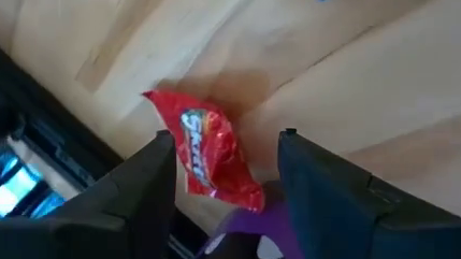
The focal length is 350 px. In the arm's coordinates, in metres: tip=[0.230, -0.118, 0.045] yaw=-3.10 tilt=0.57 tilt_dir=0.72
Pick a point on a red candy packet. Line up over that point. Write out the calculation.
Red candy packet: at (197, 123)
Going straight down, the gripper lands at: (280, 52)
Gap right in the picture ≈ -0.034 m
Gap up in the picture ≈ -0.049 m
Picture right, in the arm's axes = (cos(yaw), sin(yaw)) = (cos(-3.10), sin(-3.10)) = (-0.999, -0.042)
Picture up, in the arm's axes = (-sin(yaw), cos(yaw)) = (0.042, -0.999)
Move = gap right * picture right + gap up * picture up = -0.034 * (-0.999, -0.042) + (-0.049) * (0.042, -0.999) = (0.032, 0.050) m
Target = tip + move = (0.230, -0.118) + (0.032, 0.050) = (0.262, -0.068) m
Length of the move = sqrt(0.032^2 + 0.050^2) = 0.059 m
Lined up already (within 0.02 m)? 0.059 >= 0.02, so no
